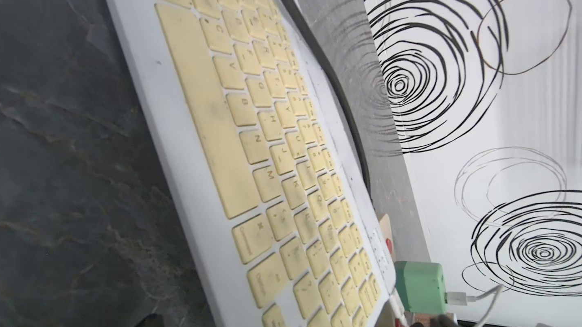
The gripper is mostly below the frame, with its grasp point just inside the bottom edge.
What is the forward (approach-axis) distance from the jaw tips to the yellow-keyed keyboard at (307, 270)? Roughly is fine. That'd be 3 cm.
